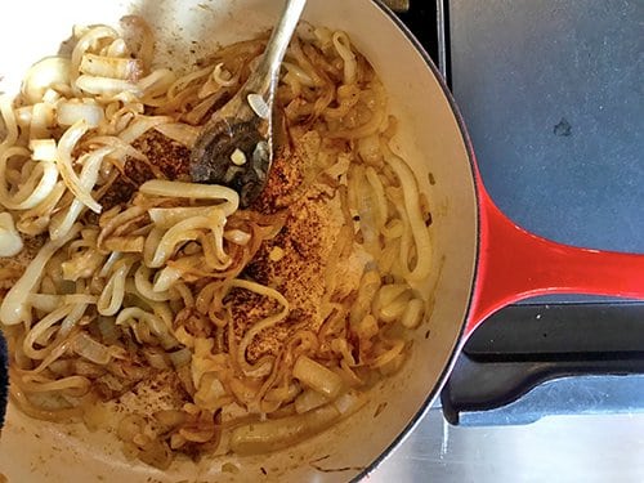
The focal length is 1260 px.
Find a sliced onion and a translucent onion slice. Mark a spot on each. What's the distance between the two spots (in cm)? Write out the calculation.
Sliced onion: pixel (68, 168), depth ≈ 59.2 cm
Translucent onion slice: pixel (281, 430), depth ≈ 60.2 cm
Gap in the image plane ≈ 15.9 cm
Depth gap = 60.2 - 59.2 = 1.0 cm
Straight-line distance = sqrt(gap in the image plane^2 + depth gap^2) = sqrt(15.9^2 + 1.0^2) = 15.9 cm
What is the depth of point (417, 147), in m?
0.600
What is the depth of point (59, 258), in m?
0.607
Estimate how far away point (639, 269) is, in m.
0.525
